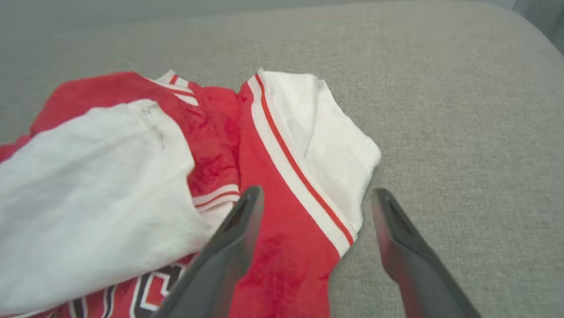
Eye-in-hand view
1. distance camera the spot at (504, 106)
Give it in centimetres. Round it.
20 centimetres
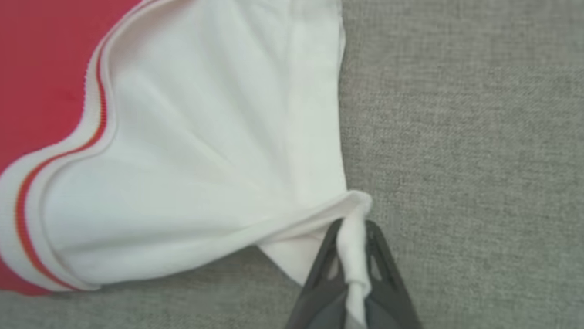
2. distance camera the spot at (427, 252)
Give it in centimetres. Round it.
12 centimetres
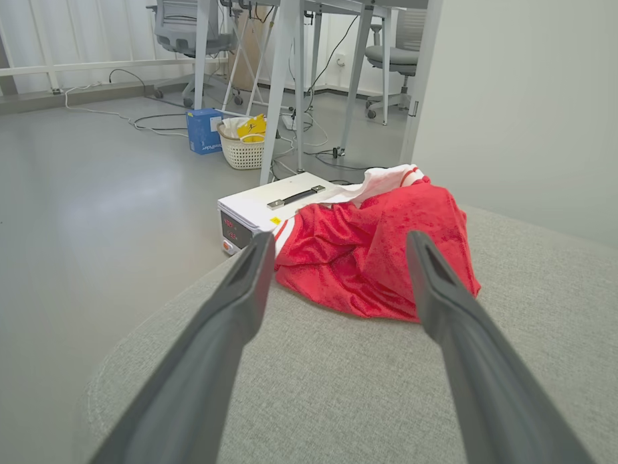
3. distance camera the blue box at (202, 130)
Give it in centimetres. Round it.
159 centimetres
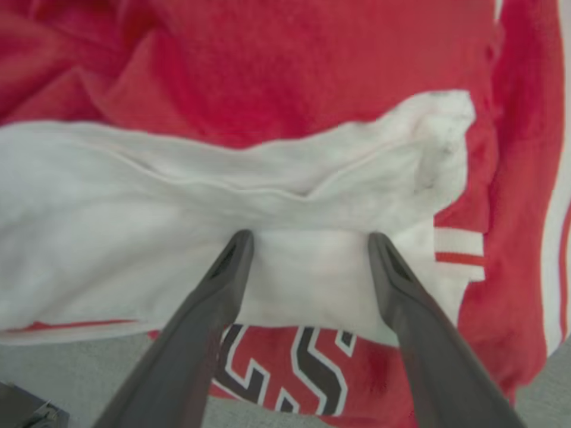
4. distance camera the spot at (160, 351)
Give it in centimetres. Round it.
7 centimetres
